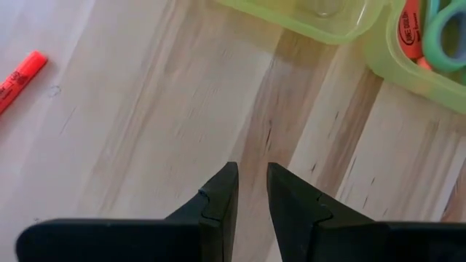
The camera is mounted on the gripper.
If things can only be pushed leftward in the camera's view, which of the orange eraser @ <410, 38> or the orange marker @ <17, 81> should be pushed to widen the gap between them? -> the orange marker
Which way should the camera pan to bring the orange marker @ <17, 81> to the middle of the frame: left or right? -> left
Scanning the photo bottom row first and moving up, which gets encountered earlier, the orange marker @ <17, 81> or the orange eraser @ <410, 38>? -> the orange marker
If this photo were flipped left-to-right, on which side would the orange eraser @ <410, 38> appear, right or left? -> left
In image coordinates where y increases downward, which object has the bigger y value: the orange eraser @ <410, 38> or the orange marker @ <17, 81>? -> the orange marker
